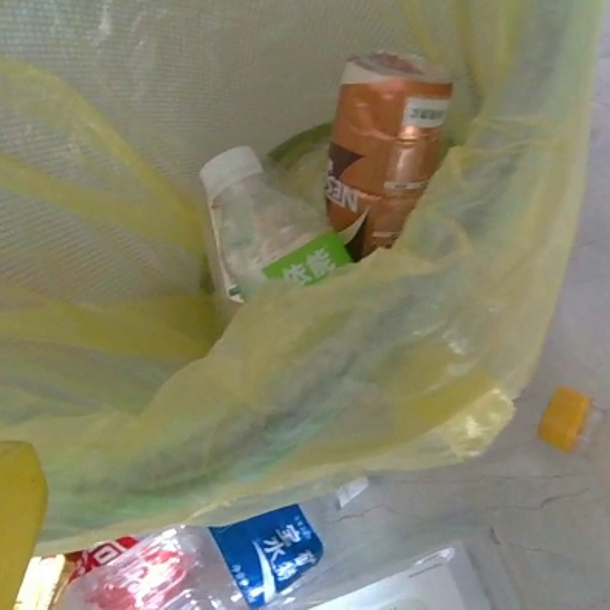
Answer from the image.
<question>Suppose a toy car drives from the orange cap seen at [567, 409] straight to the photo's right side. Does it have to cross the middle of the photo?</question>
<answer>no</answer>
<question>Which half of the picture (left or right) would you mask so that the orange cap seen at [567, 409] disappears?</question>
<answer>right</answer>
